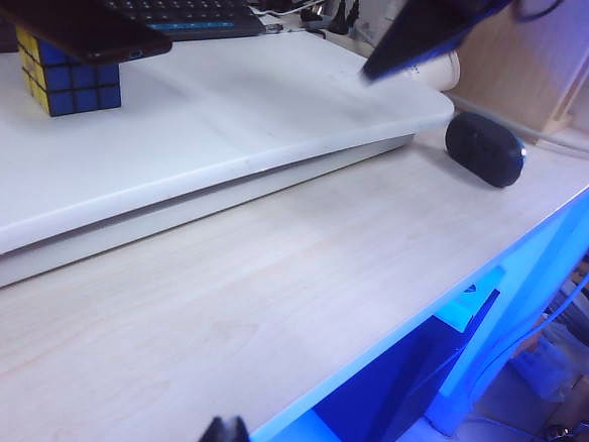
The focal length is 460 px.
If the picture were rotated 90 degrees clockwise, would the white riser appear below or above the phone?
below
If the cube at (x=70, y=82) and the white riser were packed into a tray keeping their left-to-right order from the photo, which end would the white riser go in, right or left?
right
